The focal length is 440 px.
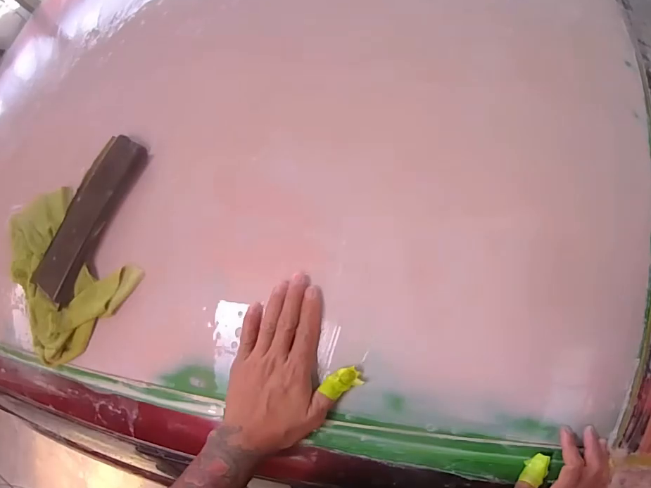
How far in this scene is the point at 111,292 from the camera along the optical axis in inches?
18.93

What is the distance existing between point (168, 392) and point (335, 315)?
8.59 inches

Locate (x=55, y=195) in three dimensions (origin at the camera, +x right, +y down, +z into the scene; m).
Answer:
(-0.392, -0.085, 0.543)

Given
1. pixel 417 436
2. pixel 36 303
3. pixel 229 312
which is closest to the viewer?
pixel 417 436

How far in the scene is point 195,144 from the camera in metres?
0.501

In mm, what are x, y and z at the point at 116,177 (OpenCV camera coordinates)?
(-267, -92, 507)

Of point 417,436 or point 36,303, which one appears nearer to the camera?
point 417,436

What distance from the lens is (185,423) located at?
45.2 cm

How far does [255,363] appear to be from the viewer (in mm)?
407

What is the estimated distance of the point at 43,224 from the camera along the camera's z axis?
535mm

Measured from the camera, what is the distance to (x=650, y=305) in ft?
1.289

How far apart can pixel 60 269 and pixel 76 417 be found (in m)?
0.216

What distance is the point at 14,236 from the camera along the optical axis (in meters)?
0.557

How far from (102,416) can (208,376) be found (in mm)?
193

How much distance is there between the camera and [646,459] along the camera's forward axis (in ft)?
1.292

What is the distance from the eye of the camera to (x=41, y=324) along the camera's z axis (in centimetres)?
49.3

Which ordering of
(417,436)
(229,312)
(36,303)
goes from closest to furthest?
1. (417,436)
2. (229,312)
3. (36,303)

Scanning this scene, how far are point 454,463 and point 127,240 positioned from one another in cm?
45.7

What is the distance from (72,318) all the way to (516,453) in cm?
55.5

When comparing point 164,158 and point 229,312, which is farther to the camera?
point 164,158

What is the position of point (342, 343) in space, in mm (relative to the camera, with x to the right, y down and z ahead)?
(16, 98, 421)

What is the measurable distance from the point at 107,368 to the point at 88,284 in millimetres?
108
